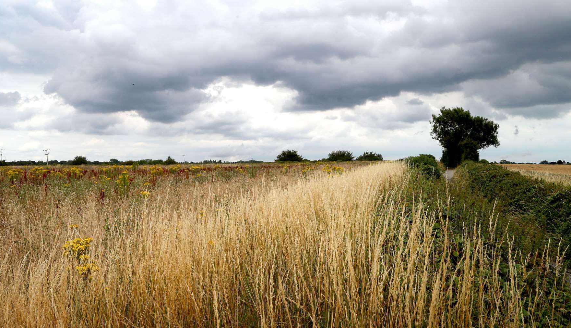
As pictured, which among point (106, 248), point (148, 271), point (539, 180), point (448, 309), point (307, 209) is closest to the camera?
point (448, 309)

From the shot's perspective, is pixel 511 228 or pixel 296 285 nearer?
pixel 296 285

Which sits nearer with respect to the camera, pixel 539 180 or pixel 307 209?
pixel 307 209

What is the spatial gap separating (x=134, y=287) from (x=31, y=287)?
0.64 m

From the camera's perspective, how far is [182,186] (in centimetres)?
889

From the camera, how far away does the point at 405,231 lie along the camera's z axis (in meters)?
3.07

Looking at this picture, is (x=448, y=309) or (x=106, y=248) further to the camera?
(x=106, y=248)

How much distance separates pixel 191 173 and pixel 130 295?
9.97 m

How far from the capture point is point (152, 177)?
34.0ft

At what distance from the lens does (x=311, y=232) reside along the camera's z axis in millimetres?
3443

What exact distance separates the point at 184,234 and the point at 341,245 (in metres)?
1.56

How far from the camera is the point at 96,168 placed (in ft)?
55.5

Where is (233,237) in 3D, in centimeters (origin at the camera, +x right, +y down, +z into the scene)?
(-55, 78, 332)

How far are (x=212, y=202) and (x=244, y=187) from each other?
3654mm

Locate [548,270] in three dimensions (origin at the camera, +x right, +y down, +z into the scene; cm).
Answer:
(236, 96, 278)

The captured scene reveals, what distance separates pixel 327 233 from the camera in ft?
10.0

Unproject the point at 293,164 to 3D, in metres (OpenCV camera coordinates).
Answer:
(0.62, 0.02, 22.73)

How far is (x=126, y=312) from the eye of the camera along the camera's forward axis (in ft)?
8.57

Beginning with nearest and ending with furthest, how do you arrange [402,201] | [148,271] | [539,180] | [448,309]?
1. [448,309]
2. [148,271]
3. [402,201]
4. [539,180]

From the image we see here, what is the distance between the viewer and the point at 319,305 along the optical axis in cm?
252

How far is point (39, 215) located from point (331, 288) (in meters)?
5.92

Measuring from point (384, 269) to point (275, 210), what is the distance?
2292mm

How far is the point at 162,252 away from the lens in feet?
8.75
